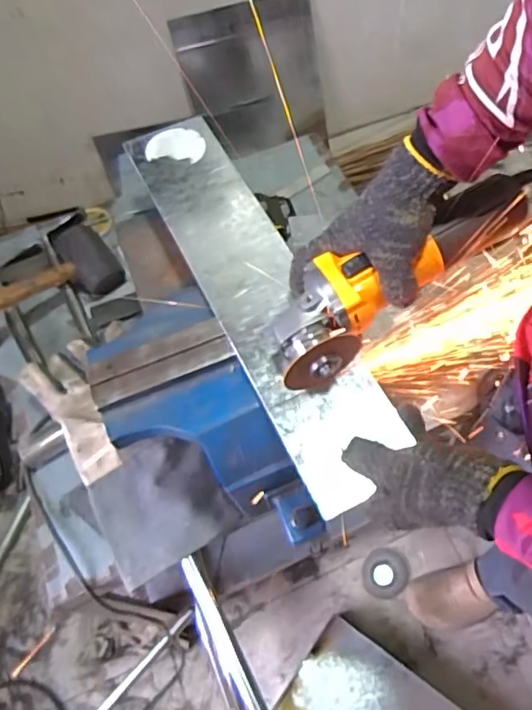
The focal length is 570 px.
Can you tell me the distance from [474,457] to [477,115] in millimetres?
260

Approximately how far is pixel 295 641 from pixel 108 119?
1332 mm

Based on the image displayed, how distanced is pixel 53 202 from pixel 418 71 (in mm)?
1148

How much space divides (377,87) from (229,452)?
153.8cm

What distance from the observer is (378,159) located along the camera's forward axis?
5.178 ft

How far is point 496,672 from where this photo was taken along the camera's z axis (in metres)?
1.051

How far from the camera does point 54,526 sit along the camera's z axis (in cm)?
77.1

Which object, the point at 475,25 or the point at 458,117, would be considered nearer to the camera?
the point at 458,117

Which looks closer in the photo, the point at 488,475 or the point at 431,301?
the point at 488,475

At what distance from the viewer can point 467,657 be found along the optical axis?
3.511ft

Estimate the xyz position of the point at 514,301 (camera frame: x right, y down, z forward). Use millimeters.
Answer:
(280, -60, 598)

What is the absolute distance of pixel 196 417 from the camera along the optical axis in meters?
0.550

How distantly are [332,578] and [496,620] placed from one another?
338 mm

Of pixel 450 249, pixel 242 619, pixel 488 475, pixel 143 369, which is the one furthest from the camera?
pixel 242 619

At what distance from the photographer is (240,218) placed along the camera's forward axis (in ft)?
2.058

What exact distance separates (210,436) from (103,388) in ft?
0.353

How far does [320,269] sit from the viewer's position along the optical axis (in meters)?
0.501

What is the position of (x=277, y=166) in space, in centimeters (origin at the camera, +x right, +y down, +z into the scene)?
(2.8, -33.3, 100.4)

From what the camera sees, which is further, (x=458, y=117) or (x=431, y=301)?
(x=431, y=301)

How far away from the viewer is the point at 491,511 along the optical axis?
404 millimetres

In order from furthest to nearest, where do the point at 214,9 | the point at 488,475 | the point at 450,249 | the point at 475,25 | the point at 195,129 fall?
the point at 475,25 → the point at 214,9 → the point at 195,129 → the point at 450,249 → the point at 488,475

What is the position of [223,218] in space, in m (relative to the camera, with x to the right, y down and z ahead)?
(-0.040, -0.149, 0.631)

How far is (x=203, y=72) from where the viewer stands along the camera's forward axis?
4.789ft
